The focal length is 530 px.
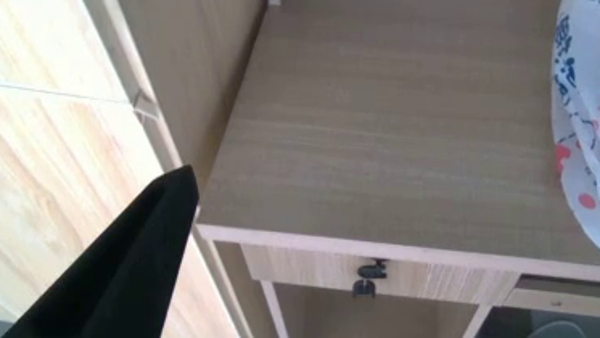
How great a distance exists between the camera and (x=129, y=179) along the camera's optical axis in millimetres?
523

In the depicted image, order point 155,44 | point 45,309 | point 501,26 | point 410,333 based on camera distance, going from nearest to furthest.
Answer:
1. point 45,309
2. point 155,44
3. point 501,26
4. point 410,333

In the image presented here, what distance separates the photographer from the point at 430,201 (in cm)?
48.4

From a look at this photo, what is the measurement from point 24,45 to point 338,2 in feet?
1.24

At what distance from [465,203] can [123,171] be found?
316mm

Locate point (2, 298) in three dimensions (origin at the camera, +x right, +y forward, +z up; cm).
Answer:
(-49.3, 92.7, -21.7)

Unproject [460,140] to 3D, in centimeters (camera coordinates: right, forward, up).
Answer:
(16.0, 52.8, 2.7)

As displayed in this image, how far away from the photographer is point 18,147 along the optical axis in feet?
1.71

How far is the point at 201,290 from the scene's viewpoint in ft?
2.34

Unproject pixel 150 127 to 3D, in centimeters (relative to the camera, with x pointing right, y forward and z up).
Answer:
(-12.4, 46.2, 3.3)

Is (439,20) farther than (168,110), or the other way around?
(439,20)

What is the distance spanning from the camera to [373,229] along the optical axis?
470 mm

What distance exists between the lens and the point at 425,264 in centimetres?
50.7

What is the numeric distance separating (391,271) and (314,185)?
11.7cm

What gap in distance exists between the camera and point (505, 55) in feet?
1.98

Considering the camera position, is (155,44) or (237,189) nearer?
(155,44)

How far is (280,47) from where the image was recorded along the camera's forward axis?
0.63 meters

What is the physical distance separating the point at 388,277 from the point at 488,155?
0.16m

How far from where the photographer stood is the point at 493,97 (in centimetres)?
56.3

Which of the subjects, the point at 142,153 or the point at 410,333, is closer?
the point at 142,153

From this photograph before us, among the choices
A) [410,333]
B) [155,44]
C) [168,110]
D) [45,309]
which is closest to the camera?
[45,309]

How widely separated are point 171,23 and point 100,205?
0.724 feet

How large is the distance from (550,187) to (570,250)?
6.8cm
